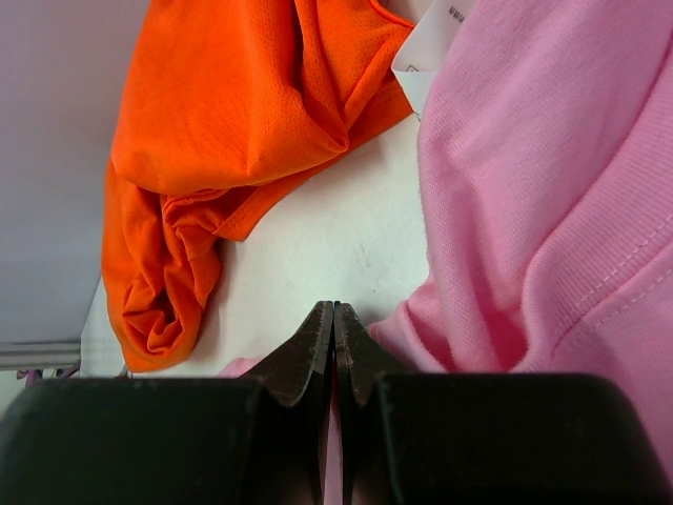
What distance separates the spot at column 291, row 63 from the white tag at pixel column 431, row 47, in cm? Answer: 5 centimetres
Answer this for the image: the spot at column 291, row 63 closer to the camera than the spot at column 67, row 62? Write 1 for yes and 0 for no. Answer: 1
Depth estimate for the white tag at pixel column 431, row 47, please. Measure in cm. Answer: 12 centimetres
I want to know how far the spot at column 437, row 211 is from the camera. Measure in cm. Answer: 11 centimetres
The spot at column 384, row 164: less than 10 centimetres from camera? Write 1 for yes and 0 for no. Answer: 0
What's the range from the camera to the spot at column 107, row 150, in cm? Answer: 42 centimetres
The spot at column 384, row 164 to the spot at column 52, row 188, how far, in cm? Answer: 43 centimetres
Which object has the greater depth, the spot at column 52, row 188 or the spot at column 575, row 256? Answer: the spot at column 52, row 188
